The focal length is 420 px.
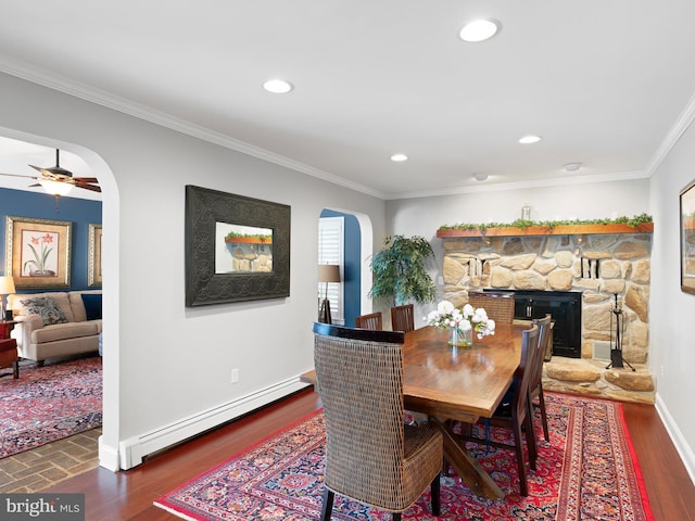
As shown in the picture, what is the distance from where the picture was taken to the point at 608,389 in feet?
13.6

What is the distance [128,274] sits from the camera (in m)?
2.72

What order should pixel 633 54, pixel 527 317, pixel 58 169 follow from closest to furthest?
pixel 633 54 → pixel 58 169 → pixel 527 317

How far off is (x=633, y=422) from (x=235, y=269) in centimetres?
355

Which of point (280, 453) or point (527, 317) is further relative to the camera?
point (527, 317)

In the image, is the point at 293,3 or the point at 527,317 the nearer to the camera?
the point at 293,3

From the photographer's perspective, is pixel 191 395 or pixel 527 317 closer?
pixel 191 395

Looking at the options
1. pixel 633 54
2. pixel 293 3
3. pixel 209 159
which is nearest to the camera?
pixel 293 3

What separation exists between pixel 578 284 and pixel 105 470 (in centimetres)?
476

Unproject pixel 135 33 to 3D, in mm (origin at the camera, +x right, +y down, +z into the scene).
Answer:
(-924, -991, 1844)

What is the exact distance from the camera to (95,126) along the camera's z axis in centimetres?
254

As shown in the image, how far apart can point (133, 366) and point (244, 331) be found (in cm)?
101

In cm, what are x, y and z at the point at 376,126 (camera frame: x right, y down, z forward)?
(21, -98, 308)

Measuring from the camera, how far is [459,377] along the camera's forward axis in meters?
2.19

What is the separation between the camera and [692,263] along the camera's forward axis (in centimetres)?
269

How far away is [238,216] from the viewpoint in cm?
350

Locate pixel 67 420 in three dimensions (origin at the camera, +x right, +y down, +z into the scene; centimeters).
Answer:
(-233, 133, 352)

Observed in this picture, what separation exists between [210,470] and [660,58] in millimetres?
3349

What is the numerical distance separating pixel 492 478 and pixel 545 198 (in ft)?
11.4

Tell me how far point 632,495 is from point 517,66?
8.00ft

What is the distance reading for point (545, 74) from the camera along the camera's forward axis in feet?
7.27

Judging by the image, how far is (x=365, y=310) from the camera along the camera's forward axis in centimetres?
597

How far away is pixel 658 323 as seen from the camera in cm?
400
